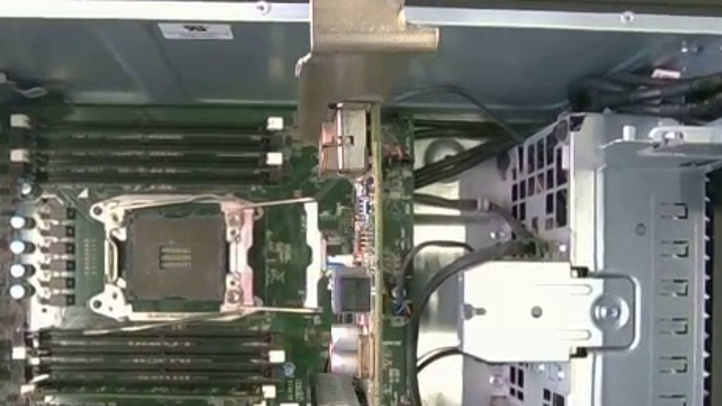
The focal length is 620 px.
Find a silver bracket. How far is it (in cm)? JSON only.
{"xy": [528, 309], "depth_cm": 29.8}
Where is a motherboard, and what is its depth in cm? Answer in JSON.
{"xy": [128, 284], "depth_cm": 36.8}
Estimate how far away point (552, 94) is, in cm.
34.5
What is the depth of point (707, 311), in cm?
30.5
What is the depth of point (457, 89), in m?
0.33
